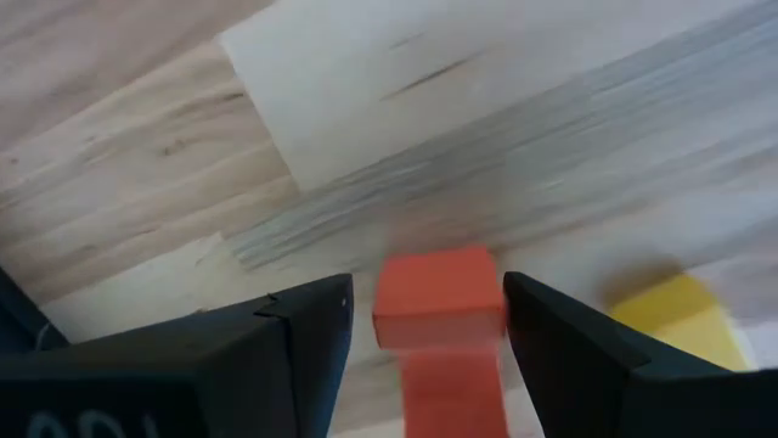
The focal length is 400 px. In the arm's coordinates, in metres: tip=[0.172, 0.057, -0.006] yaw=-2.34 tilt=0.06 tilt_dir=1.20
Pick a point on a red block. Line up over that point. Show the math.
Red block: pixel (439, 319)
Where the gripper would land: (429, 292)
Gap right in the image ≈ 0.002 m
Gap up in the image ≈ 0.006 m (measured parallel to the ground, though from here the point appears below the landing spot)
Image right, in the arm's axes = (cos(yaw), sin(yaw)) = (cos(-2.34), sin(-2.34)) = (-0.696, -0.718)
Image up, in the arm's axes = (-sin(yaw), cos(yaw)) = (0.718, -0.696)
Move = gap right × image right + gap up × image up = 0.002 × (-0.696, -0.718) + 0.006 × (0.718, -0.696) = (0.003, -0.006) m
New position = tip + move = (0.172, 0.057) + (0.003, -0.006) = (0.175, 0.051) m
Length of the move = √(0.003² + (-0.006)²) = 0.007 m
Lined up before the move (within 0.02 m)? 0.007 < 0.02, so yes
